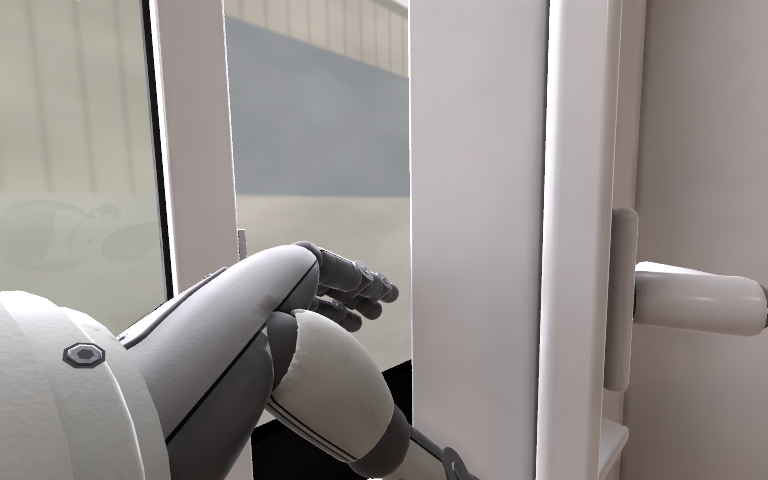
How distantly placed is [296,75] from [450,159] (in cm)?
223.0

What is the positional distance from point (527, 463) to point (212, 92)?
0.327 metres

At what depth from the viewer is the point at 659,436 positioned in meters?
0.819

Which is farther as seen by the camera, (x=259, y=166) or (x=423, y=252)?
(x=259, y=166)

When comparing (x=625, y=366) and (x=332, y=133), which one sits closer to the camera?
(x=625, y=366)

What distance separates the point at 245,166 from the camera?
6.134ft

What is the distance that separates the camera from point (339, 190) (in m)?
2.289

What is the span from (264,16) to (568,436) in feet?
7.826

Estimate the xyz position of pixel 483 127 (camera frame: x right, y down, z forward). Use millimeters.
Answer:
(41, -46, 130)

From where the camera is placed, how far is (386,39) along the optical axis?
2.477 metres

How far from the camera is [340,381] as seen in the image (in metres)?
0.073

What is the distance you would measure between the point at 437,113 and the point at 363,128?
7.842 ft

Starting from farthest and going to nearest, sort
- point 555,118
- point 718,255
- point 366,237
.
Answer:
point 366,237 → point 718,255 → point 555,118

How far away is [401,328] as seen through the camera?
2777 millimetres

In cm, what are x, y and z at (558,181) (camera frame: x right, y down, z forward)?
(5.8, -2.0, 10.7)

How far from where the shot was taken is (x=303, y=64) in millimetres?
2058

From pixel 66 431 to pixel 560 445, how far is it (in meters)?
0.137

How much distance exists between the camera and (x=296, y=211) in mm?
2090

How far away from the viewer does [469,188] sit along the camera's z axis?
0.135m

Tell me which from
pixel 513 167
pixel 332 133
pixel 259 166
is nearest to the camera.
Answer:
pixel 513 167

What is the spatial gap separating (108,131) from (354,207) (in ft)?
4.648

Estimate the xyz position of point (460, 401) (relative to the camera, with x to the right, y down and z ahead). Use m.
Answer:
(0.035, 0.074, 0.146)

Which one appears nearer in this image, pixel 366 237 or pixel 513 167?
pixel 513 167
